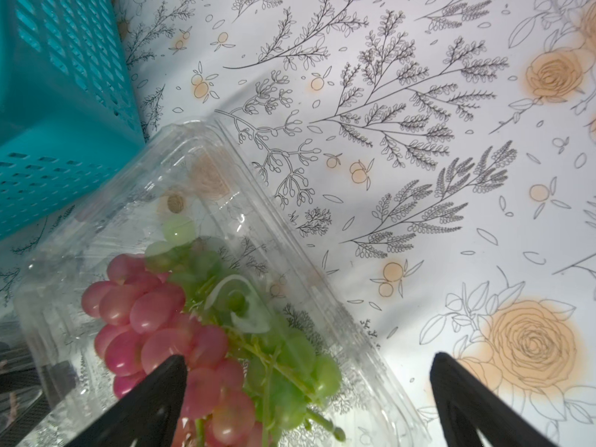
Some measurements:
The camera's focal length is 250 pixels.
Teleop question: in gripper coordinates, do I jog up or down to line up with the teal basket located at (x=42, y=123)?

Up.

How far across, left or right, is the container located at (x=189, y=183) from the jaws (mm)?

91 mm left.

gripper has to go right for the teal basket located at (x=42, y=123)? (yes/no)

No.

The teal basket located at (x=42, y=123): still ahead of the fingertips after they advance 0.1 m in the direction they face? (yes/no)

No.

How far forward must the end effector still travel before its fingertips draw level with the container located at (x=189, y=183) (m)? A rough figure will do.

0.12 m.

